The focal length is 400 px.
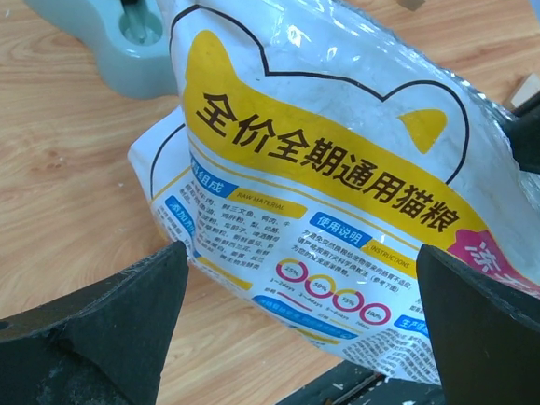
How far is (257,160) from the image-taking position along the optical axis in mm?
173

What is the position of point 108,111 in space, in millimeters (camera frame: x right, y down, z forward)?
(-144, -82, 376)

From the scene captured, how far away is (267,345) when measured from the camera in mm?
376

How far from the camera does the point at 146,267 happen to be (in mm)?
120

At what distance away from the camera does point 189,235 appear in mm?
234

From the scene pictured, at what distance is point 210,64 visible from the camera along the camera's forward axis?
0.482ft

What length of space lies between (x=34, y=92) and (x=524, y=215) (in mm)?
380

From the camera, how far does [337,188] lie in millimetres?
179

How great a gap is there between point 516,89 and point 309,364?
0.474 meters

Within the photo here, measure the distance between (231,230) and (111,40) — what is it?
0.741 ft

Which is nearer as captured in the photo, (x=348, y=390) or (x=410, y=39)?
(x=348, y=390)

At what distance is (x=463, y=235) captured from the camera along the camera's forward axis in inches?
7.06

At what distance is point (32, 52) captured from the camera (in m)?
0.367

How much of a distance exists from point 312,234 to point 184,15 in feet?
0.367

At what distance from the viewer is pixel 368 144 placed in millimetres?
160

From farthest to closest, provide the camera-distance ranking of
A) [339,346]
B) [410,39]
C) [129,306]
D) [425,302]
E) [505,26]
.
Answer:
1. [505,26]
2. [410,39]
3. [339,346]
4. [425,302]
5. [129,306]

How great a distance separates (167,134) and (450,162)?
14.9 centimetres

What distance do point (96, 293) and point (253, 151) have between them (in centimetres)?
8.9

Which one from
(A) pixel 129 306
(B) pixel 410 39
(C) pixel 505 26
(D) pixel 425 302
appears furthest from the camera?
(C) pixel 505 26

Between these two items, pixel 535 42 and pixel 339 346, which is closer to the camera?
pixel 339 346

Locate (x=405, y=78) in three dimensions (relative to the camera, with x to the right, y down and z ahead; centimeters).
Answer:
(4.9, -4.5, 14.3)

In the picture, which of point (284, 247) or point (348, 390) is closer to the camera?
point (284, 247)

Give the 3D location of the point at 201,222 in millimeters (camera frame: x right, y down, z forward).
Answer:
(-33, 10, 203)
